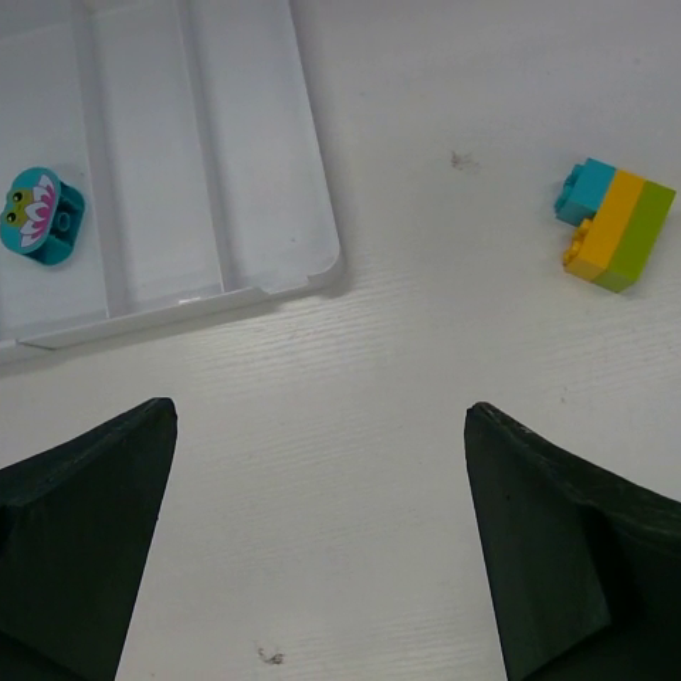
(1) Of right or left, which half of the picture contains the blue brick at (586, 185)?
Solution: right
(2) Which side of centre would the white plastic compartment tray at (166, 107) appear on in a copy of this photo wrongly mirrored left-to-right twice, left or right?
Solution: left
